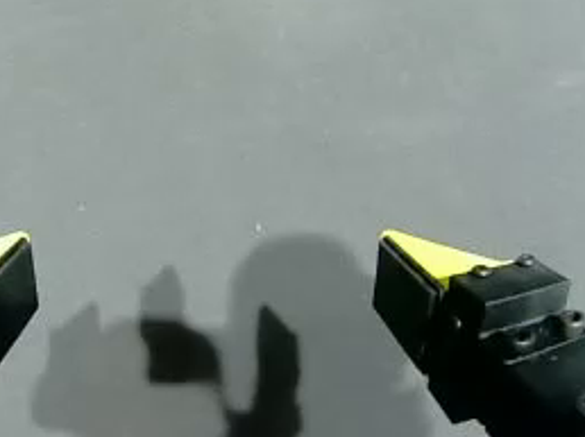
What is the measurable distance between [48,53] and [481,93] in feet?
0.97

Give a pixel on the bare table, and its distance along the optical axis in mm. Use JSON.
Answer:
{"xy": [218, 3], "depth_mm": 295}

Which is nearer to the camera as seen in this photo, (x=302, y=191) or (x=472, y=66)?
(x=302, y=191)

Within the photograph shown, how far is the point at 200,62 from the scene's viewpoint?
28.3 centimetres

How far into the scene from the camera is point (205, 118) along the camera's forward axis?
277 mm

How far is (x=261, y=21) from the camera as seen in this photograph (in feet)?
0.97

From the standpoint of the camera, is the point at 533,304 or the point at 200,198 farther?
the point at 200,198

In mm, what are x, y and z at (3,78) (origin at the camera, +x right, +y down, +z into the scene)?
(-186, -82, 260)

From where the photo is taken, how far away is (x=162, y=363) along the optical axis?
0.801 feet

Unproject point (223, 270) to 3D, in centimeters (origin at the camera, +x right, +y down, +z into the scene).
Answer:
(-3.6, 2.9, 26.0)

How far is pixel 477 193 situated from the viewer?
292 mm

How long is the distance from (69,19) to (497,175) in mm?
305

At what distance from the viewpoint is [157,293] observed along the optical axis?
0.25m

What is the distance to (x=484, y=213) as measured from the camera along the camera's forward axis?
0.949ft

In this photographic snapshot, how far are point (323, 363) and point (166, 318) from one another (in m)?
0.09

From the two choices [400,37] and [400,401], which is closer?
[400,401]

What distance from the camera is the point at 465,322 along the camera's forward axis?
8.7cm

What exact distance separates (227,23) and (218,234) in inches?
5.45
